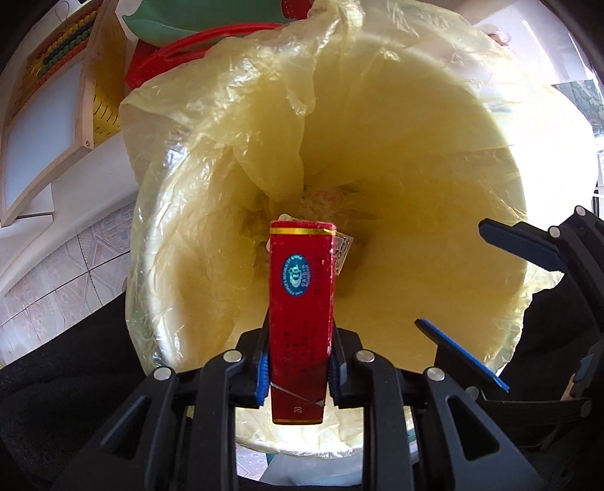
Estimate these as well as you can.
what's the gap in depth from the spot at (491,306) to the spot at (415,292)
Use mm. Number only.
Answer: 90
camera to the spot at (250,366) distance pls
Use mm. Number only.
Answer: 74
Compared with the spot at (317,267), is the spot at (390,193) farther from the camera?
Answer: Yep
